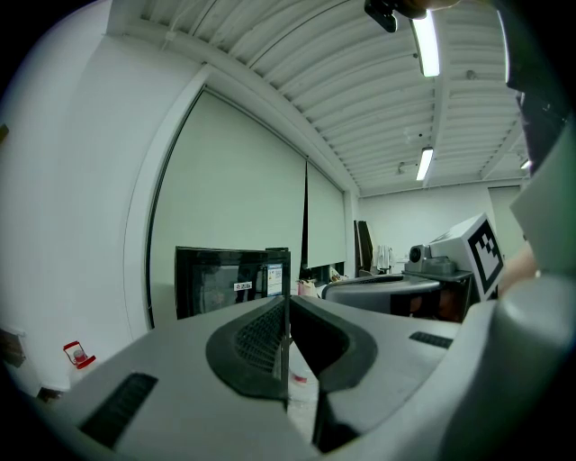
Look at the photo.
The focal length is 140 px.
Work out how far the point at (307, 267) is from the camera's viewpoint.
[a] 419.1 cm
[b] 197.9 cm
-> b
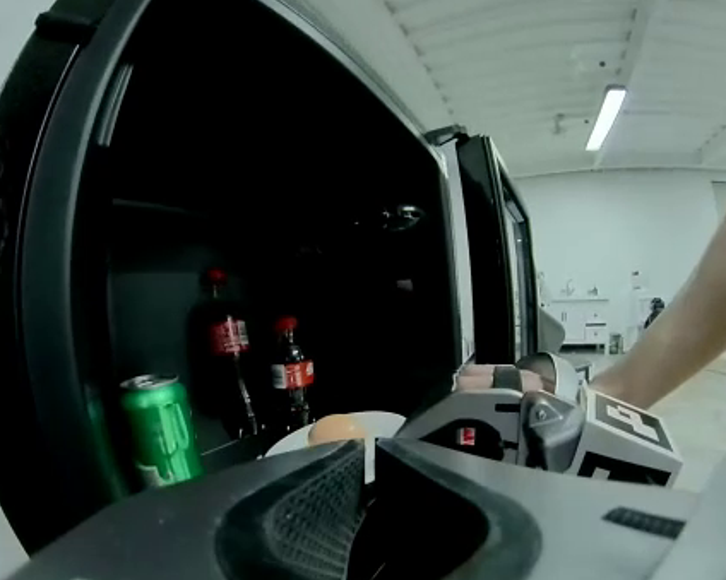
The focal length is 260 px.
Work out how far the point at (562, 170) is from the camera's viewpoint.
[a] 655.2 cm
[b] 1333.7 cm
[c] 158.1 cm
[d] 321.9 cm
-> d
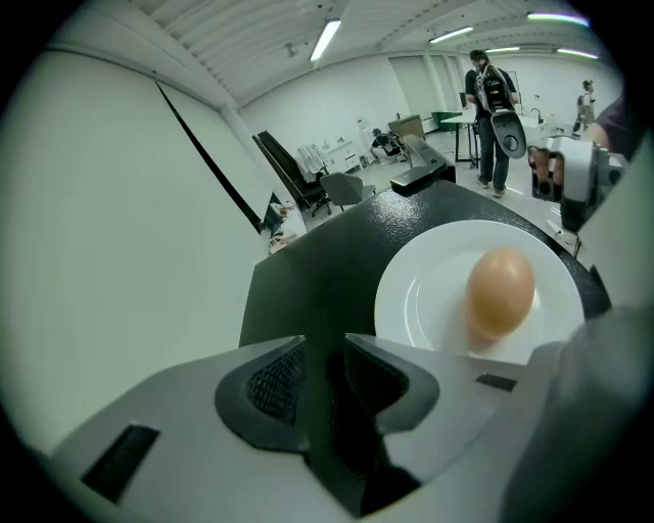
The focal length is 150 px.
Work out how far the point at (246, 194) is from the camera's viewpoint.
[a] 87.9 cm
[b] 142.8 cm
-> b
